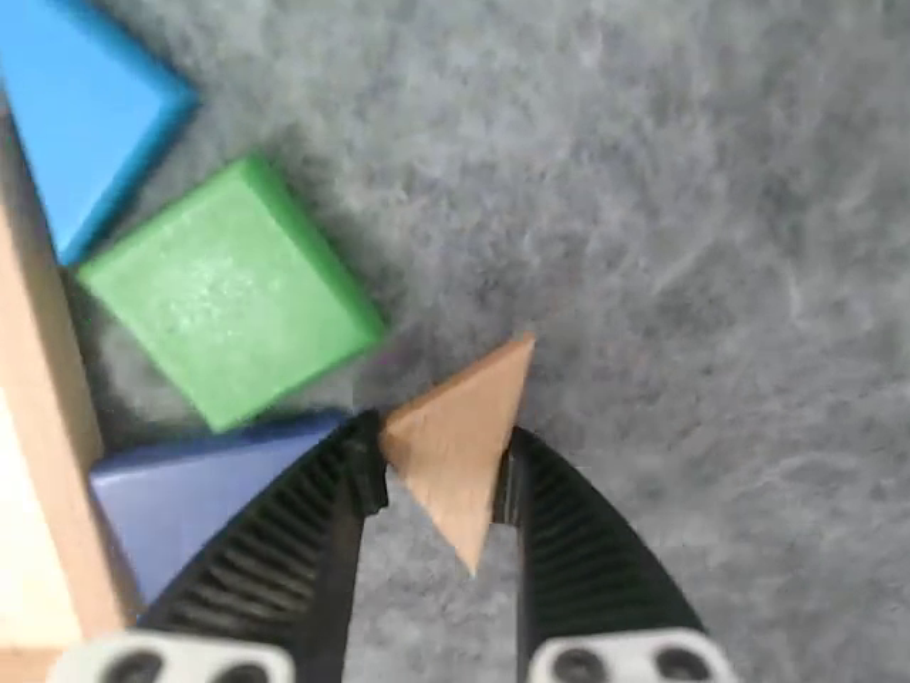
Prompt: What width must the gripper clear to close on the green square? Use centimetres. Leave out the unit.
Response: 3.6

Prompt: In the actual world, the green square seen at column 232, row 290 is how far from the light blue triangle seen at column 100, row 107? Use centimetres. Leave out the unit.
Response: 3.3

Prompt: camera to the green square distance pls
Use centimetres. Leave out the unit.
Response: 10.7

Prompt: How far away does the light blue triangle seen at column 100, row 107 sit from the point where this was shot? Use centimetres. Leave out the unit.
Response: 9.7

